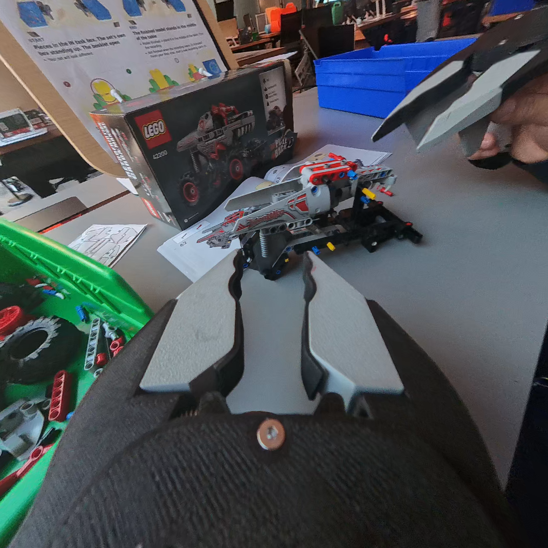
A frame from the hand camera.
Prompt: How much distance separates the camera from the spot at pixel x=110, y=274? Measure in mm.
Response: 120

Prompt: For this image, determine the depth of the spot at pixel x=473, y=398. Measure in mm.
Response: 146

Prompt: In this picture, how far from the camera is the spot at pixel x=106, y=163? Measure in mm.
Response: 324

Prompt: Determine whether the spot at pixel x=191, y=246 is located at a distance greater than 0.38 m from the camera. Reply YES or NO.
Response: NO

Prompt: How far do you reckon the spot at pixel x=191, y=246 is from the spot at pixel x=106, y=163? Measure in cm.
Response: 18.1

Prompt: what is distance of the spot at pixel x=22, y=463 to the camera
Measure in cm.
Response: 15.4

